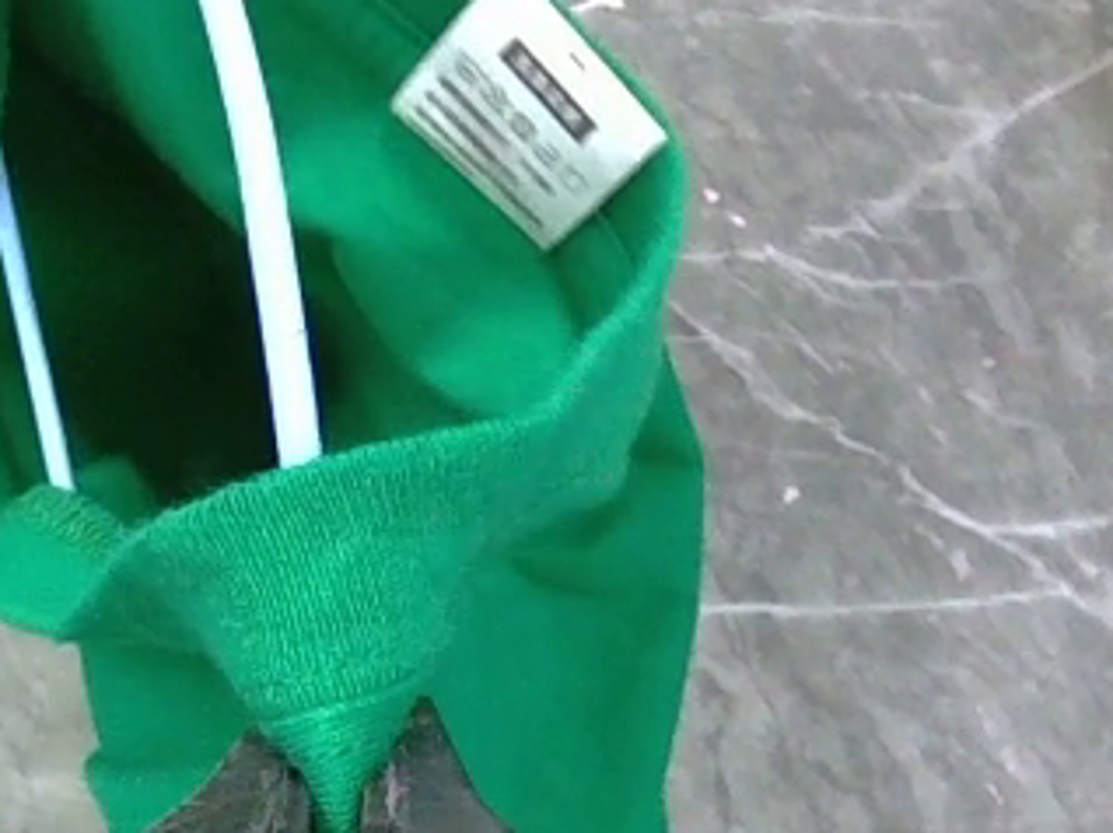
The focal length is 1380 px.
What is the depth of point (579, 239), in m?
0.193
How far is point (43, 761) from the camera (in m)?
0.376
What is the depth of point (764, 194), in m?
0.416
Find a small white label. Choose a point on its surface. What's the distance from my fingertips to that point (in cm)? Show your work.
Where the fingertips would meet: at (386, 699), depth: about 14.9 cm
Small white label: at (516, 99), depth: about 18.4 cm
Forward = object depth - fingertip depth = 18.4 - 14.9 = 3.5 cm
Right of the fingertips: about 1.7 cm
Down from the fingertips: about -7.6 cm
Straight-line distance = sqrt(forward^2 + right^2 + down^2) = sqrt(3.5^2 + 1.7^2 + (-7.6)^2) = 8.5 cm
